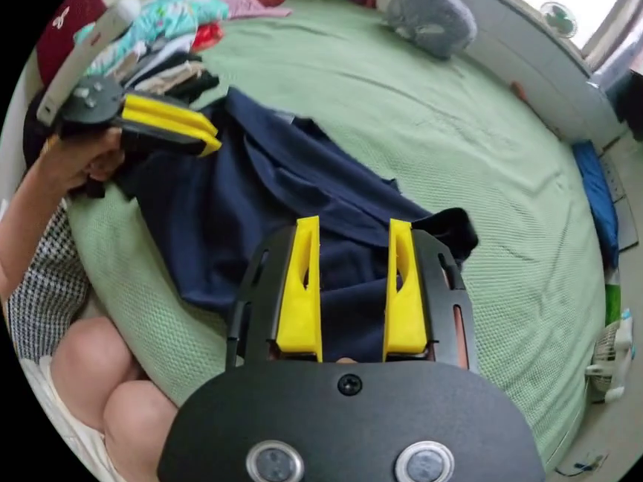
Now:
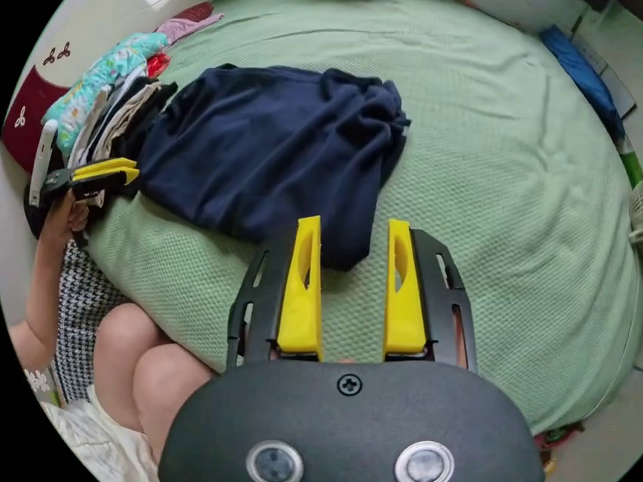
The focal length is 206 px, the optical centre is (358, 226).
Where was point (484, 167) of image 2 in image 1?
[494, 314]
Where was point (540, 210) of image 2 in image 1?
[522, 354]
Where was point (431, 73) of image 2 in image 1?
[479, 190]
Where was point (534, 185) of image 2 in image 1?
[526, 331]
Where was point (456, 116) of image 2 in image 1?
[489, 253]
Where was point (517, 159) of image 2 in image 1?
[522, 305]
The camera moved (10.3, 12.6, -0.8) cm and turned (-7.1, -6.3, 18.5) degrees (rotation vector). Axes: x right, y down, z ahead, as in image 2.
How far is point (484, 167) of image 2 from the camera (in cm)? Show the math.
Match in image 1: (494, 314)
Lens distortion: too large to triangulate
Estimated depth ≈ 29.3 cm
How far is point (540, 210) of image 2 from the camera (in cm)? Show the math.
Match in image 1: (522, 354)
Lens distortion: too large to triangulate
Estimated depth ≈ 27.6 cm
